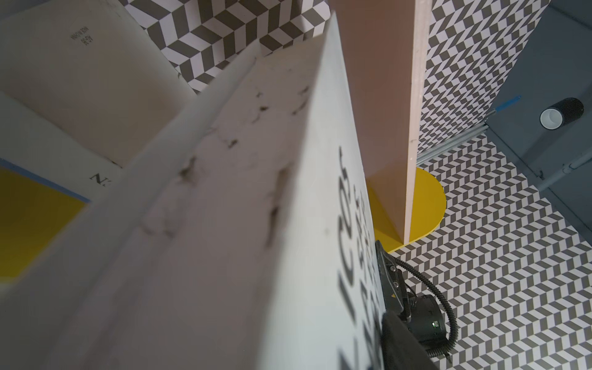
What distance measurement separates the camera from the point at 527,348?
22.10 inches

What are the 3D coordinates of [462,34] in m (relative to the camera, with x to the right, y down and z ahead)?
(0.324, -0.326, 0.442)

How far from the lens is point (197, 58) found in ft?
1.041

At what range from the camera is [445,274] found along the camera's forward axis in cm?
67.1

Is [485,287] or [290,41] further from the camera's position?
[485,287]

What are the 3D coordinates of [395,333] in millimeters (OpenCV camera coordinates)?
(31, 47, 76)

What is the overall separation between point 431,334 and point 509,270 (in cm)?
55.0

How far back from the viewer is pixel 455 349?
0.605 metres

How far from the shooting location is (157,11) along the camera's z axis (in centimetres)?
26.3

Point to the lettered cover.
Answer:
(320, 256)

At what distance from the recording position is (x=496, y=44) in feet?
1.637

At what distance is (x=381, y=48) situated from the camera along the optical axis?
186 mm

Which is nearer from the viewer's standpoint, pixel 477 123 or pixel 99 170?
pixel 99 170

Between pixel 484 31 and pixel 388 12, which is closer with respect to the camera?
pixel 388 12

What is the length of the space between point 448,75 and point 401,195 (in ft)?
1.332

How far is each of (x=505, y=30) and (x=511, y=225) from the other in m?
0.525

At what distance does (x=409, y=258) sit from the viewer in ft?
2.339

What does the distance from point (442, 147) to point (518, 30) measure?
14.02 inches
